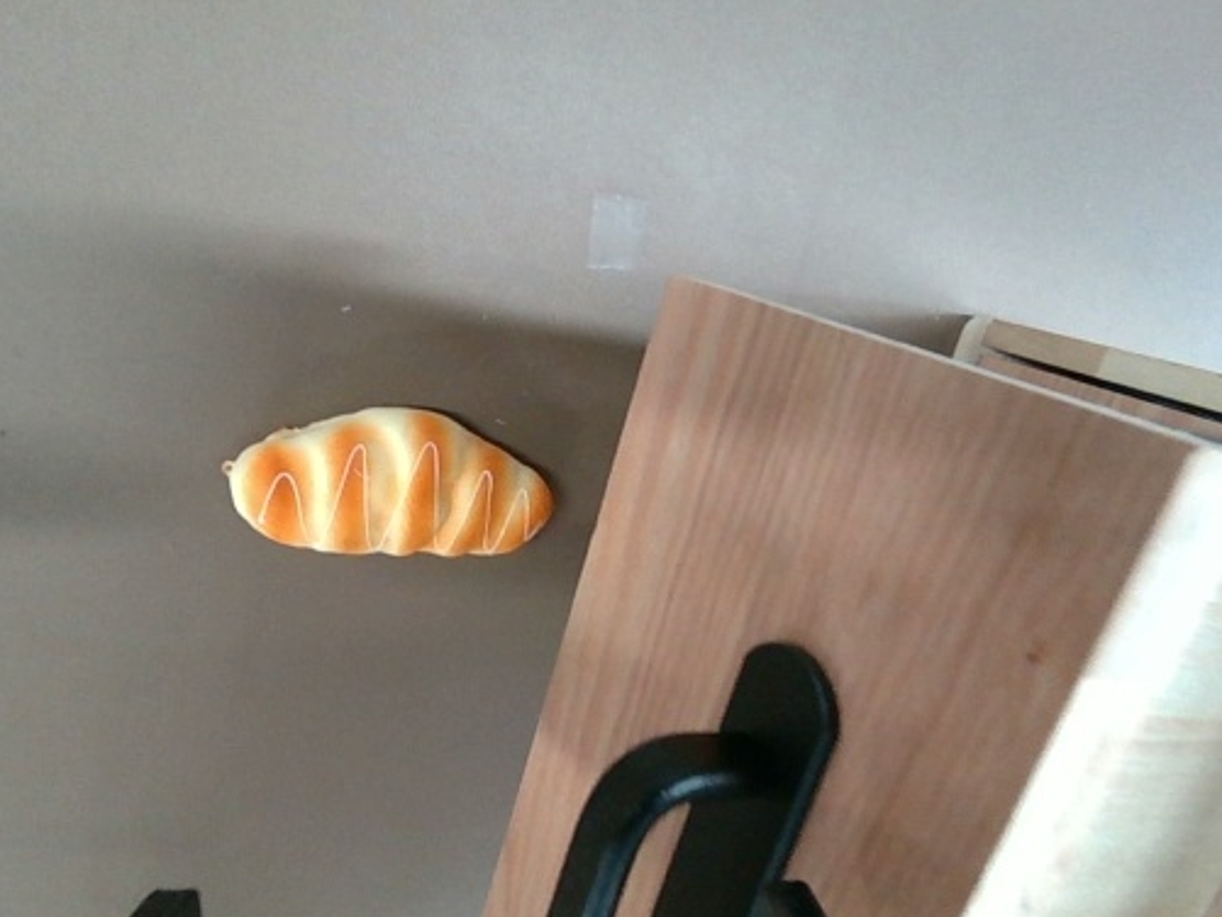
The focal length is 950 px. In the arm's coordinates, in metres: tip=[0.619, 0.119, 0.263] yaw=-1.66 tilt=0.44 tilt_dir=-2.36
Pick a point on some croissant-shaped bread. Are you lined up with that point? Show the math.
Croissant-shaped bread: at (386, 484)
Going straight down, the gripper lands at: (299, 434)
Gap right in the picture ≈ 0.030 m
Gap up in the picture ≈ -0.018 m
Picture right, in the arm's axes = (cos(yaw), sin(yaw)) = (cos(-1.66), sin(-1.66)) = (-0.089, -0.996)
Picture up, in the arm's axes = (-sin(yaw), cos(yaw)) = (0.996, -0.089)
Move = gap right · picture right + gap up · picture up = 0.030 · (-0.089, -0.996) + (-0.018) · (0.996, -0.089) = (-0.021, -0.028) m
Target = tip + move = (0.619, 0.119) + (-0.021, -0.028) = (0.598, 0.091) m
Length of the move = √((-0.021)² + (-0.028)²) = 0.035 m
Lined up (within 0.02 m)? 0.035 ≥ 0.02, so no
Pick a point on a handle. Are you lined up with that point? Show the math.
Handle: at (674, 906)
Going straight down, the gripper lands at: (299, 434)
Gap right in the picture ≈ 0.042 m
Gap up in the picture ≈ -0.030 m
Picture right, in the arm's axes = (cos(yaw), sin(yaw)) = (cos(-1.66), sin(-1.66)) = (-0.089, -0.996)
Picture up, in the arm's axes = (-sin(yaw), cos(yaw)) = (0.996, -0.089)
Move = gap right · picture right + gap up · picture up = 0.042 · (-0.089, -0.996) + (-0.030) · (0.996, -0.089) = (-0.034, -0.039) m
Target = tip + move = (0.619, 0.119) + (-0.034, -0.039) = (0.585, 0.080) m
Length of the move = √((-0.034)² + (-0.039)²) = 0.052 m
Lined up (within 0.02 m)? 0.052 ≥ 0.02, so no
